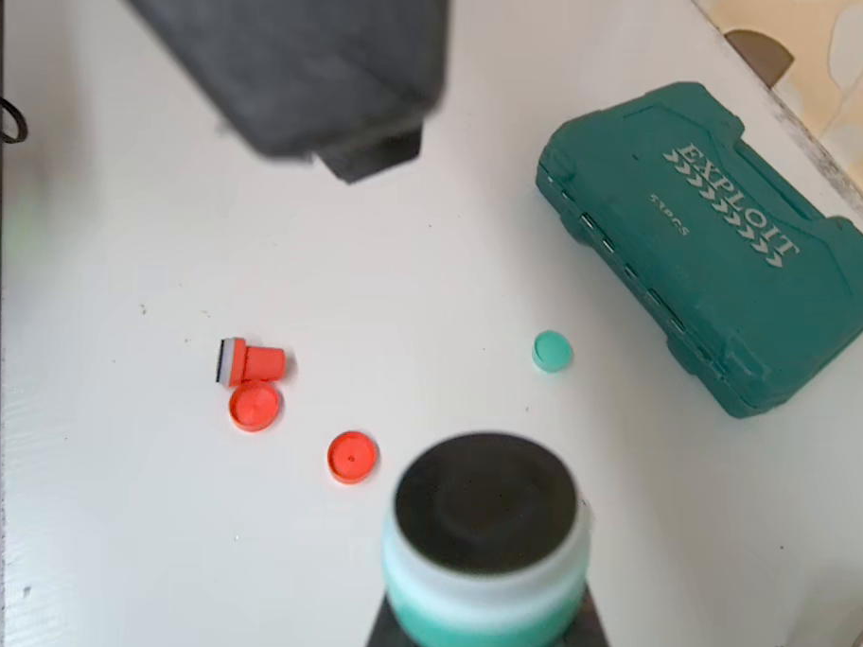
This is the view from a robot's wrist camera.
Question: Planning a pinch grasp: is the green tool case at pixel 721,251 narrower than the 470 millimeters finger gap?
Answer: yes

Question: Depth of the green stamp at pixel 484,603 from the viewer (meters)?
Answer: 0.074

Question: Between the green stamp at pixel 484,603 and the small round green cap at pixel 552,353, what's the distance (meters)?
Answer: 0.360

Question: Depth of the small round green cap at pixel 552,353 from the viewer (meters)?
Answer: 0.430

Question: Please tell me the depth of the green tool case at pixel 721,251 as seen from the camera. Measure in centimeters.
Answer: 45.0

